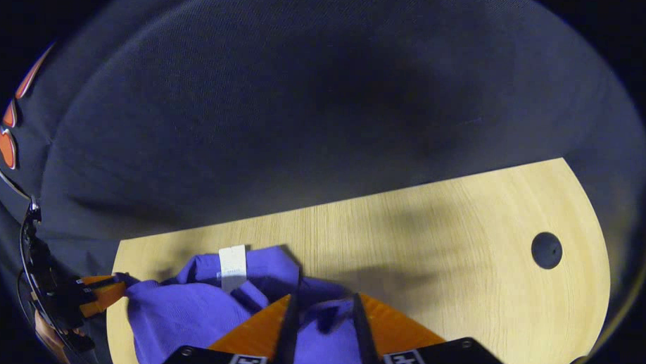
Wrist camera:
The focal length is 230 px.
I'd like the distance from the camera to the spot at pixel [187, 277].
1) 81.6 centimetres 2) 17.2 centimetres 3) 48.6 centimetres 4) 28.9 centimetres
4)
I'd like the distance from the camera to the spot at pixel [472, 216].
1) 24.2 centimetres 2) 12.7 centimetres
1)
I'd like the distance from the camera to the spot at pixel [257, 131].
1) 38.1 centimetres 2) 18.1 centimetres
2)
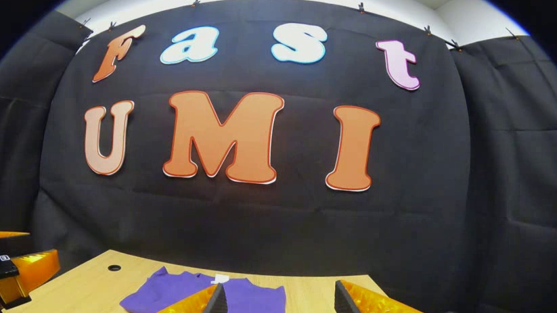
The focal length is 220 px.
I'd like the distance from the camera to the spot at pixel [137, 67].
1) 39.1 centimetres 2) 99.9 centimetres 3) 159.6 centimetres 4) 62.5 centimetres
4)
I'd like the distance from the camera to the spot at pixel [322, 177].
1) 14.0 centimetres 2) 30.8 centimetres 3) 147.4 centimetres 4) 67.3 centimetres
4)
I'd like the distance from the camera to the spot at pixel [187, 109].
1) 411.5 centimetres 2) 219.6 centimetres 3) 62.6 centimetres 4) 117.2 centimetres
3)
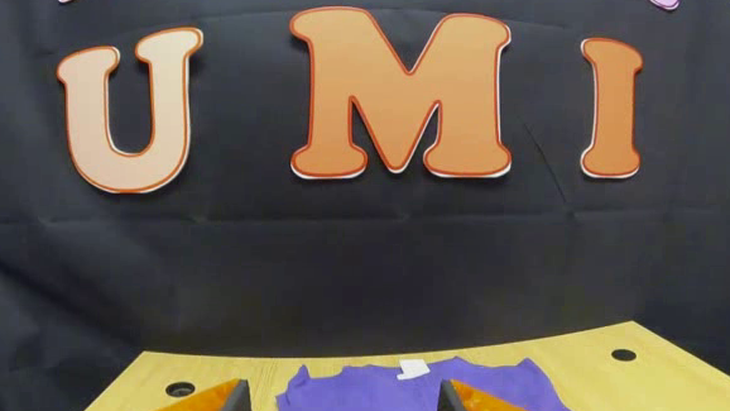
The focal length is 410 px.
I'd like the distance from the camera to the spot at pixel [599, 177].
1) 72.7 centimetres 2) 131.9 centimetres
1)
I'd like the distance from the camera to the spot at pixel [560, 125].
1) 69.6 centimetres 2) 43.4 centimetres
1)
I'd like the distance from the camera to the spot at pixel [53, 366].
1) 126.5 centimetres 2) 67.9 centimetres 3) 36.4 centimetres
2)
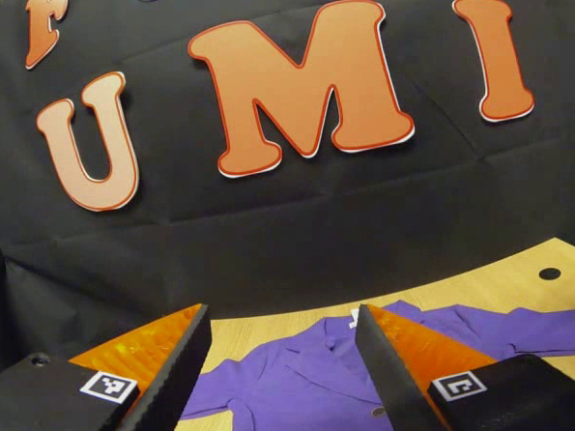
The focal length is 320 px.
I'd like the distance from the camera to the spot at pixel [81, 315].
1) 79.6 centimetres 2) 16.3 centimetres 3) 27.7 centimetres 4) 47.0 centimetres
1)
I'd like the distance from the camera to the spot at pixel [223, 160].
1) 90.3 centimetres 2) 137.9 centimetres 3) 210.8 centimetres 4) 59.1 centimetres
4)
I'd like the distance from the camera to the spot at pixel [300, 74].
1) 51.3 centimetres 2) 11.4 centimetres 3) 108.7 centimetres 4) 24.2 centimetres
1)
